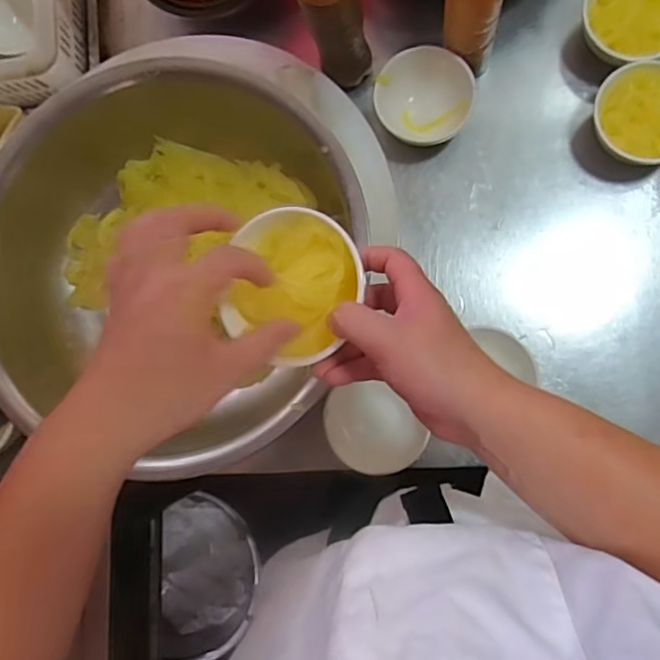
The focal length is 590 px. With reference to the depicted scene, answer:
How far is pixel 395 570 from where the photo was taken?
334mm

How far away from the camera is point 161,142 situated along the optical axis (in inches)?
25.28

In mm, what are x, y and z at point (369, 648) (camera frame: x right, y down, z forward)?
(19, 152, 289)

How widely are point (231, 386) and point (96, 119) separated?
466 millimetres

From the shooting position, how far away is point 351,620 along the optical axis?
1.006 feet

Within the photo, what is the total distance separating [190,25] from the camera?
75.1 centimetres

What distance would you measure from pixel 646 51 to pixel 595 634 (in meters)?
0.596

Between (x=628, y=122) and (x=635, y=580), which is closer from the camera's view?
(x=635, y=580)

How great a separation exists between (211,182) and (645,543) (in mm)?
509

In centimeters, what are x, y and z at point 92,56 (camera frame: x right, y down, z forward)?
(-30.5, -35.2, 75.6)

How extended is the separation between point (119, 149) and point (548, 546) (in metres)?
0.624

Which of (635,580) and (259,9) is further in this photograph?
(259,9)

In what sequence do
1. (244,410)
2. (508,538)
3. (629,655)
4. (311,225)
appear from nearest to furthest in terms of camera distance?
1. (629,655)
2. (508,538)
3. (311,225)
4. (244,410)

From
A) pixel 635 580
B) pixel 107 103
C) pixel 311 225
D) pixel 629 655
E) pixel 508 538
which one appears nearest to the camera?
pixel 629 655

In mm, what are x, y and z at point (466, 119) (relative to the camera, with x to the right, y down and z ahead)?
(164, -252, 688)

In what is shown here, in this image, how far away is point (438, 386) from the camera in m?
0.356

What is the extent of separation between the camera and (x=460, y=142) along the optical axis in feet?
2.274

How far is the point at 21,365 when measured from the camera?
26.57 inches

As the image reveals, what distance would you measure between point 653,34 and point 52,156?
0.681m

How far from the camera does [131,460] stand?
0.349 m

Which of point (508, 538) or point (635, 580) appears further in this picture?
point (508, 538)

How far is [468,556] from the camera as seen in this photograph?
13.57 inches

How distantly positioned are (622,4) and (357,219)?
0.392 m
